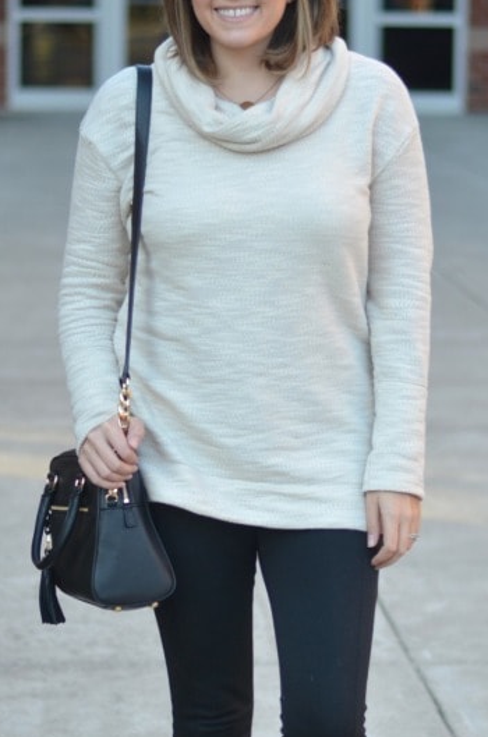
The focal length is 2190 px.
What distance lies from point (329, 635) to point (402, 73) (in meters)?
22.6

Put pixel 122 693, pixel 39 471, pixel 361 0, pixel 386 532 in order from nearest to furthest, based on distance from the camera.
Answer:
pixel 386 532 < pixel 122 693 < pixel 39 471 < pixel 361 0

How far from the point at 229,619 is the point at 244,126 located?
0.77 meters

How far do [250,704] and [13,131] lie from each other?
1934 cm

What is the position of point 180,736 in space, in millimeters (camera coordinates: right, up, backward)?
(-102, -590, -3496)

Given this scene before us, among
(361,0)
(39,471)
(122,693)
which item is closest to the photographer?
(122,693)

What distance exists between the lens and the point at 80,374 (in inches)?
137

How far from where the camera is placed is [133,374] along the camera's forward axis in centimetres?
348

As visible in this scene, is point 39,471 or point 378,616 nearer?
point 378,616

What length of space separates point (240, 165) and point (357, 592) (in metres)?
0.68

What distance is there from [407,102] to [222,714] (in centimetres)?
101

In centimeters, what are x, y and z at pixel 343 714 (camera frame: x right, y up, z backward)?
(15, -53, -334)

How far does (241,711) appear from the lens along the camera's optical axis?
3.48 metres

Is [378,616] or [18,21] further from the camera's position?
[18,21]

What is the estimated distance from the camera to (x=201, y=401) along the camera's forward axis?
3.39m

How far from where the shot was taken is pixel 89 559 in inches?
133

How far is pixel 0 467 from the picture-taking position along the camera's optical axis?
26.4 feet

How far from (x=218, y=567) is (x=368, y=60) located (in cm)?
82

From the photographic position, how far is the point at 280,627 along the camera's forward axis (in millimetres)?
3377

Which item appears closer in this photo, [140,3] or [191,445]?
[191,445]

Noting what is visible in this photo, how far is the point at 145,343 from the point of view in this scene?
3.45 m

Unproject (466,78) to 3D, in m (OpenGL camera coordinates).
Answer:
(2.57, 3.34, -25.52)

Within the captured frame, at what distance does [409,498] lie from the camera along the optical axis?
335cm
